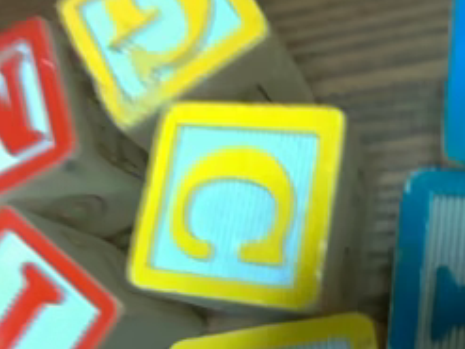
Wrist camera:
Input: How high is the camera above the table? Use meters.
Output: The camera is at 0.110 m.
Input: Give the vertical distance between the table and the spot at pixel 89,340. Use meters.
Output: Its height is 0.030 m.
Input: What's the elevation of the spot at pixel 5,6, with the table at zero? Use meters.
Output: Its height is 0.000 m.
